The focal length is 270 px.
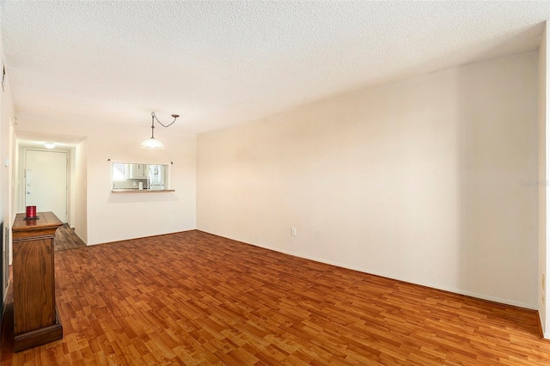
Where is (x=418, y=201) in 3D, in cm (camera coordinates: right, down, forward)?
(169, 22, 315)

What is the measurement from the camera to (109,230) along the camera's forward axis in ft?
17.9

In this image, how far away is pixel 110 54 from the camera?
254cm

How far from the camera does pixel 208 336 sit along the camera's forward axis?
2.12m

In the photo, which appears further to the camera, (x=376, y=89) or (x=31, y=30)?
(x=376, y=89)

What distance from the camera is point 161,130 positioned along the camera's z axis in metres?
6.07

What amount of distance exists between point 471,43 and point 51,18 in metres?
3.46

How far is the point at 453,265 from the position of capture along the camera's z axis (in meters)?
2.92

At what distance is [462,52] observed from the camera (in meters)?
2.59

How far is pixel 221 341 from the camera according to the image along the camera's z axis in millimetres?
2049

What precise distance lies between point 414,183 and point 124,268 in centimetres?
406

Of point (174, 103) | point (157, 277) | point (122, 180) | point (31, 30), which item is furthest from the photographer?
point (122, 180)

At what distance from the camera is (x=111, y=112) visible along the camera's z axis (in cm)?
466

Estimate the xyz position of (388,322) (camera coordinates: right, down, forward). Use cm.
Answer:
(99, 122, 232)

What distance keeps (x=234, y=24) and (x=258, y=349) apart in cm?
246

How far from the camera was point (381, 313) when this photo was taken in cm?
249

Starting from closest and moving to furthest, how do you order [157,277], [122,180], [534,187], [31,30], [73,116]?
[31,30] < [534,187] < [157,277] < [73,116] < [122,180]

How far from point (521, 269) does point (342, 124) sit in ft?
8.34

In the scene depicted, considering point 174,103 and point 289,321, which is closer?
point 289,321

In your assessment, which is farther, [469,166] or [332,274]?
[332,274]

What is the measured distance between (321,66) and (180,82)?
171cm

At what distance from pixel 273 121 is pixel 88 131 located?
3656 mm

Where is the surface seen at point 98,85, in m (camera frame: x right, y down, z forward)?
(-2.21, -1.22, 3.34)
